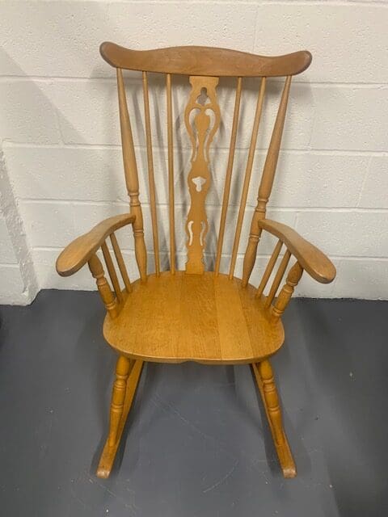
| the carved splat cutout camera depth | 1.45 meters |
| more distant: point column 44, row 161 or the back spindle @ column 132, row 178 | point column 44, row 161 |
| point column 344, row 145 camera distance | 1.59 meters |
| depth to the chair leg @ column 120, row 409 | 1.38 meters |
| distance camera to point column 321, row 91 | 1.50 meters |
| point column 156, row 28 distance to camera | 1.41 meters |
